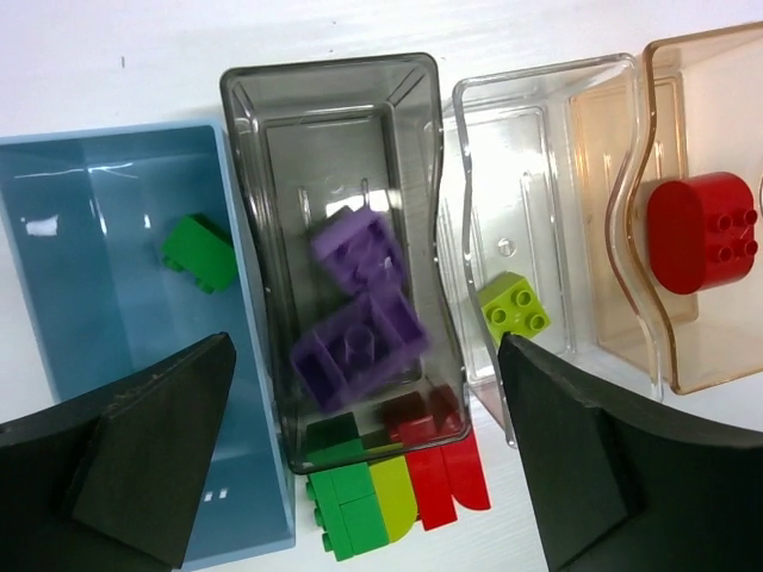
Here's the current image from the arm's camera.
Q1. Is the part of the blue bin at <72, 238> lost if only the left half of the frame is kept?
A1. No

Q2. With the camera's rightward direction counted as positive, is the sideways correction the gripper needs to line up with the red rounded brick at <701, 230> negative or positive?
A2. Positive

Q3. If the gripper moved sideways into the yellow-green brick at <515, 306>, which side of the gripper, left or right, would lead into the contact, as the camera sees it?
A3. Right

